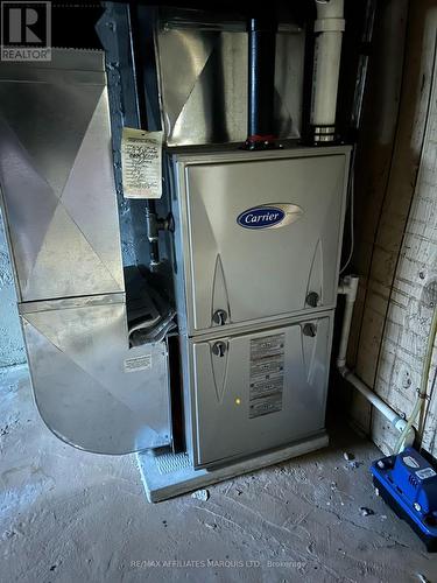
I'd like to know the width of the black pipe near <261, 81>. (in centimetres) about 7.5cm
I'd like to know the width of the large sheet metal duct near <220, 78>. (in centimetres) about 44.4cm
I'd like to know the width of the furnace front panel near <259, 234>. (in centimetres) about 56.2cm
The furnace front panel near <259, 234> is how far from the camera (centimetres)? about 184.2cm
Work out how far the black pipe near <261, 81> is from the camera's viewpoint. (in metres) about 1.780m
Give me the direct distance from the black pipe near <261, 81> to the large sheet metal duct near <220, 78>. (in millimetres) about 158mm
